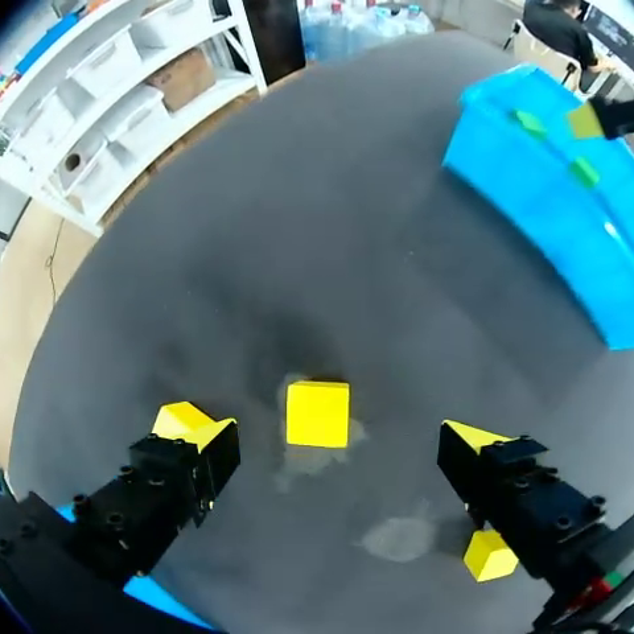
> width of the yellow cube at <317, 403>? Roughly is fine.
3 centimetres
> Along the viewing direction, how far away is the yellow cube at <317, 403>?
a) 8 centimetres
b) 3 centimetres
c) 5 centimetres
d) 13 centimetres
d
